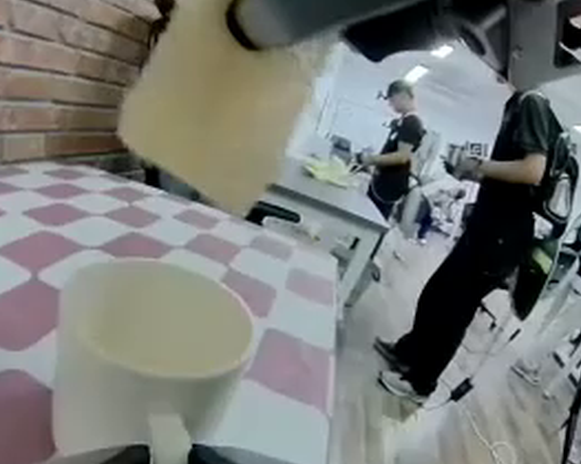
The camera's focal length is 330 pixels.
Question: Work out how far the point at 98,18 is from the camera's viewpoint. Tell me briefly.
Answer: Depth: 60.4 centimetres.

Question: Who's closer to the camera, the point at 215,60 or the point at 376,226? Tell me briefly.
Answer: Going with the point at 215,60.

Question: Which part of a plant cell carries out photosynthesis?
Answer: The chloroplast

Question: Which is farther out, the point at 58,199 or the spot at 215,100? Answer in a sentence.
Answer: The point at 58,199 is further.

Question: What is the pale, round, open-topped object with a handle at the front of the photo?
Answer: A mug

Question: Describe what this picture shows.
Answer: A cream mug sits on a pink and white checked surface beside a brick wall, with a tan cloth-like item hanging above and two people in dark clothes standing in a bright room behind.

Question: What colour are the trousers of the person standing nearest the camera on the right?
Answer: The trousers are black.

